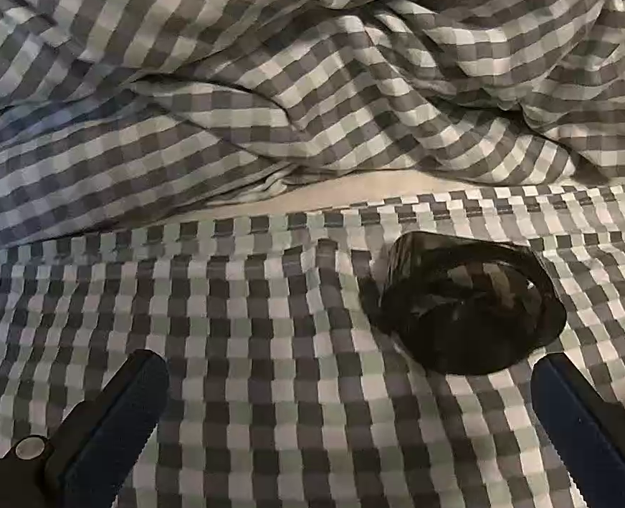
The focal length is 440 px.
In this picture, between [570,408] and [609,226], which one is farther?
[609,226]

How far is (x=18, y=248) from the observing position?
21.4cm

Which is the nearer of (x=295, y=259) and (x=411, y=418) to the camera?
(x=411, y=418)

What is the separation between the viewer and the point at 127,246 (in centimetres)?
21.8

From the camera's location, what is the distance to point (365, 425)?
159 millimetres

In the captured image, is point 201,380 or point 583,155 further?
point 583,155

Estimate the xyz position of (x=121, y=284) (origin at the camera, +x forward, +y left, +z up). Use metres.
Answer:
(0.204, 0.095, -0.016)

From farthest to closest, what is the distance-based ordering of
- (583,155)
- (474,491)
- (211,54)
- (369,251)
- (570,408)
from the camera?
1. (583,155)
2. (369,251)
3. (211,54)
4. (474,491)
5. (570,408)

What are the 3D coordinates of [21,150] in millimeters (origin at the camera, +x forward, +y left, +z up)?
(193, 156, 52)

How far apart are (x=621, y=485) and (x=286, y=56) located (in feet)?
0.705

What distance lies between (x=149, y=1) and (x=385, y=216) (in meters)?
0.152

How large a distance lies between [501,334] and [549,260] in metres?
0.070

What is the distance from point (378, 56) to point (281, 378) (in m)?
0.162

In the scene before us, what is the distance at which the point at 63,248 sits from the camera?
0.216 m

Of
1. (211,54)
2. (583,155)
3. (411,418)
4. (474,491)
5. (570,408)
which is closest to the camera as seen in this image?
(570,408)

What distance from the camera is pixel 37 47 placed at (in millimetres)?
149

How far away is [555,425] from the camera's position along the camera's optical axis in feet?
0.298

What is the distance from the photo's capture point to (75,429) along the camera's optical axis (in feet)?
0.253

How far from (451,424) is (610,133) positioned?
0.188m

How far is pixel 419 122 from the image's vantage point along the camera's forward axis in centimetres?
22.7

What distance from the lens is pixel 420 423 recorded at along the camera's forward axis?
15.7 cm

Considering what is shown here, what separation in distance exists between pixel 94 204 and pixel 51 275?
0.045 meters

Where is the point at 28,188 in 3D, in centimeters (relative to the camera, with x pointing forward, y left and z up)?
(19.7, 15.1, 3.2)
